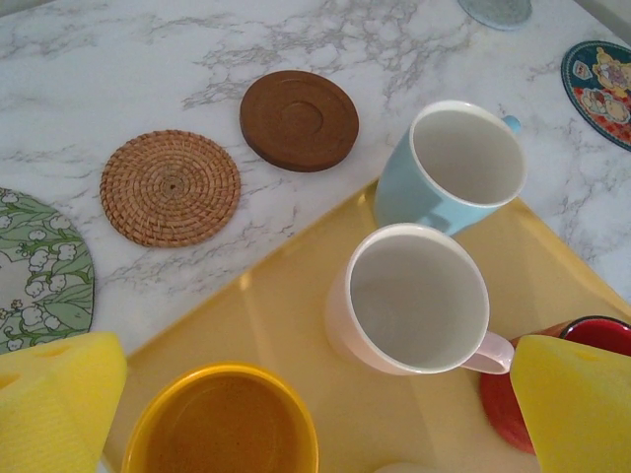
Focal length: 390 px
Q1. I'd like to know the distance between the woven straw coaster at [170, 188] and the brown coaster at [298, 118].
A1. approx 0.131 metres

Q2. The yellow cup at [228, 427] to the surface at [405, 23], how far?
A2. Estimated: 0.454 metres.

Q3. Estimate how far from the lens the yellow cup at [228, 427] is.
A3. 0.243 metres from the camera.

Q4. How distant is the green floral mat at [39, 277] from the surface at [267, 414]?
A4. That's roughly 0.182 metres.

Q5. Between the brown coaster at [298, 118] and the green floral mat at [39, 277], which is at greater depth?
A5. The brown coaster lies farther out.

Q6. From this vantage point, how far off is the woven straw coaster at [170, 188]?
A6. Roughly 0.307 metres from the viewpoint.

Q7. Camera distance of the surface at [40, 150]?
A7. Roughly 0.303 metres.

